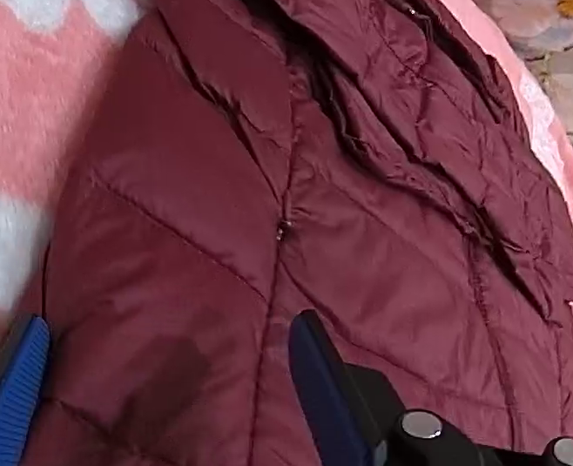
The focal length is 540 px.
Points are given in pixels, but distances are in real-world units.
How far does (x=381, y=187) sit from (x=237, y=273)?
12.0 cm

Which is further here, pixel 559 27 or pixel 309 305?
pixel 559 27

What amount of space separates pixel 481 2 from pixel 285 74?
64.0 cm

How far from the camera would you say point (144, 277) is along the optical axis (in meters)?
0.14

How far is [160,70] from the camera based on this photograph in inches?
7.22

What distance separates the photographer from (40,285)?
131mm

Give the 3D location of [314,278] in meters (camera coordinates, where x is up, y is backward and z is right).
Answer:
(-0.017, -0.200, 0.011)

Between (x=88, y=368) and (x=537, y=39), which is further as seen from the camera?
(x=537, y=39)

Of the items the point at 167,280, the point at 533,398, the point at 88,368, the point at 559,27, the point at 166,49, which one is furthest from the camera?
the point at 559,27

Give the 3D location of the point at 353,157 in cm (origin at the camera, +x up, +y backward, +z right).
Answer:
(3.6, -25.7, 3.3)

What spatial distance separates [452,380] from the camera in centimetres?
23.5

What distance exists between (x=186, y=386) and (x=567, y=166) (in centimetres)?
93.0

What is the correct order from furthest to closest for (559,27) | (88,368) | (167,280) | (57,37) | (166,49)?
(559,27)
(166,49)
(57,37)
(167,280)
(88,368)

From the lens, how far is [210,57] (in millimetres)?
205

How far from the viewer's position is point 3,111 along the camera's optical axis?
0.14 m

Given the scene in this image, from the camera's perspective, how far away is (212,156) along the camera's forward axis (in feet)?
0.60

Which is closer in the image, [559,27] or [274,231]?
[274,231]

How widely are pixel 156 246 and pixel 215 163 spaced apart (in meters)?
0.05

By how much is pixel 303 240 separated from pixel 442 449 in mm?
133

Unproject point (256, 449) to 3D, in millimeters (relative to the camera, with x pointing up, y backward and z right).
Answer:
(-62, -146, -6)

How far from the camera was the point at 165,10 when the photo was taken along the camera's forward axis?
198mm

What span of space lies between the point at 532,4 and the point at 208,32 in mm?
691

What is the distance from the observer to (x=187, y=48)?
0.646ft
